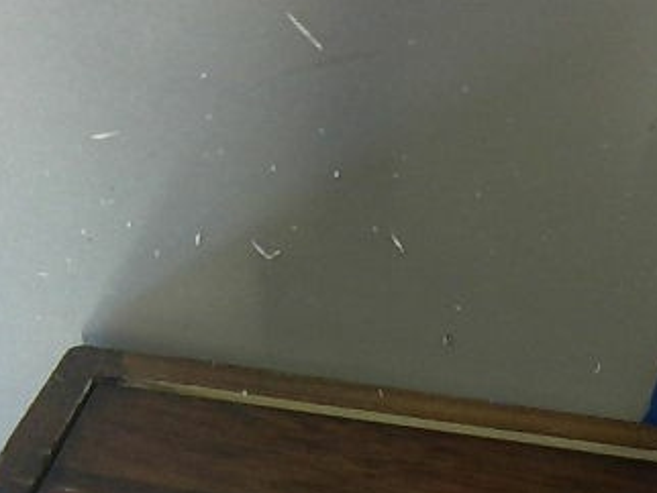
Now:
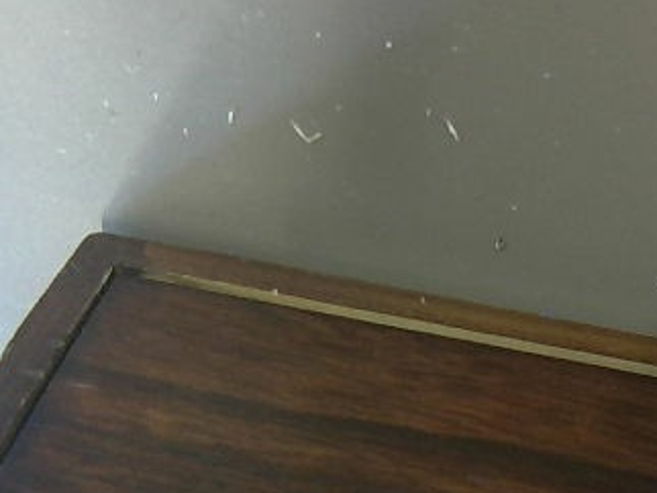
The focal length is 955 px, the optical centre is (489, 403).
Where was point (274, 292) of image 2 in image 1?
[243, 393]
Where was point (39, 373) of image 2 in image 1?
[29, 481]
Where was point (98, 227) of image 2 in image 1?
[79, 340]
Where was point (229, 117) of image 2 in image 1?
[196, 240]
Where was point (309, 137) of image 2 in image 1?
[269, 254]
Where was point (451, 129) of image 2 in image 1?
[397, 243]
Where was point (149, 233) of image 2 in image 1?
[126, 343]
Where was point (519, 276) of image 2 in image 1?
[467, 367]
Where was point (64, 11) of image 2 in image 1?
[44, 155]
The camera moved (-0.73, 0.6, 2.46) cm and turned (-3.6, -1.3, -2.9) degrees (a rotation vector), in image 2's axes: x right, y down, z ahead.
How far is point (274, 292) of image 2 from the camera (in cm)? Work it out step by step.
Same point in image 1: (243, 393)
Lens distortion: small
Without the rotation = (243, 393) rotated by (3.6, 1.3, 2.9) degrees = (268, 321)
Parallax in y = 321 − 292 = 29 px
Pixels from centre = 321 − 403 = -82 px
Depth = (focal length × move down − pixels from centre × move ahead) ÷ parallax = (955 × 0.6 − (-82) × 2.46) ÷ 29 = (573 − (-201.72)) ÷ 29 = 774.72 ÷ 29 = 26.7 cm
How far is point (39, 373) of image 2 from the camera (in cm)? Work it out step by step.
Same point in image 1: (29, 481)
Lens distortion: small
Without the rotation = (29, 481) rotated by (3.6, 1.3, 2.9) degrees = (55, 398)
Parallax in y = 398 − 373 = 25 px
Pixels from centre = 398 − 403 = -5 px
Depth = (focal length × move down − pixels from centre × move ahead) ÷ parallax = (955 × 0.6 − (-5) × 2.46) ÷ 25 = (573 − (-12.3)) ÷ 25 = 585.3 ÷ 25 = 23.4 cm
